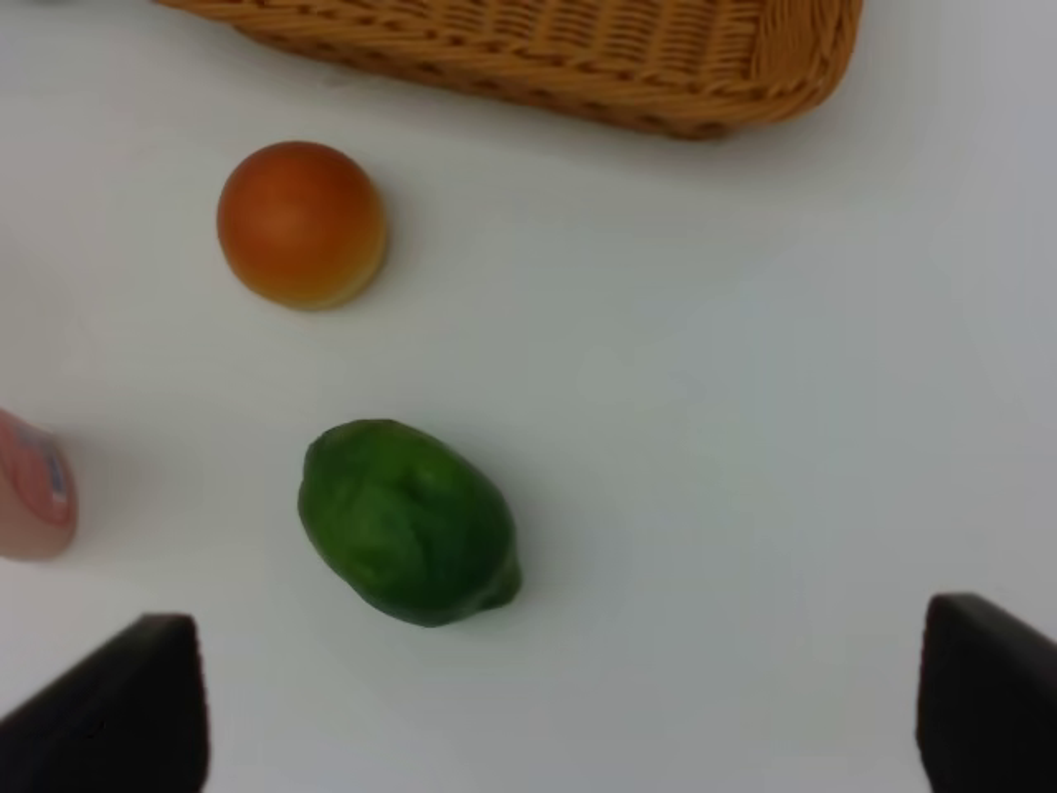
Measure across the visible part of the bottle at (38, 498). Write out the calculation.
True size ≈ 4.8 cm
Edges: (38, 430), (38, 559)
Apparent size = 559 − 430 = 129 px
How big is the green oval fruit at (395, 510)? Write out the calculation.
True size ≈ 8.5 cm
Edges: (319, 438), (498, 607)
Apparent size = √((498 − 319)² + (607 − 438)²) = 246 px
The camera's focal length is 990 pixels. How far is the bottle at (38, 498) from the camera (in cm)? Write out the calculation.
Distance from the camera = focal length × true size / apparent size = 990 × 4.8 / 129 = 36.8 cm
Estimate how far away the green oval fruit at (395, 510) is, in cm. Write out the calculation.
Distance from the camera = focal length × true size / apparent size = 990 × 8.5 / 246 = 34.2 cm
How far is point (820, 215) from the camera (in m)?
0.42
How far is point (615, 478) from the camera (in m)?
0.38
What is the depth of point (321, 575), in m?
0.38
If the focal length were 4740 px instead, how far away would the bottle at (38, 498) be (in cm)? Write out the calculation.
Distance from the camera = focal length × true size / apparent size = 4740 × 4.8 / 129 = 176.4 cm
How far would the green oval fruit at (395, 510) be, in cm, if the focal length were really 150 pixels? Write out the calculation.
Distance from the camera = focal length × true size / apparent size = 150 × 8.5 / 246 = 5.2 cm
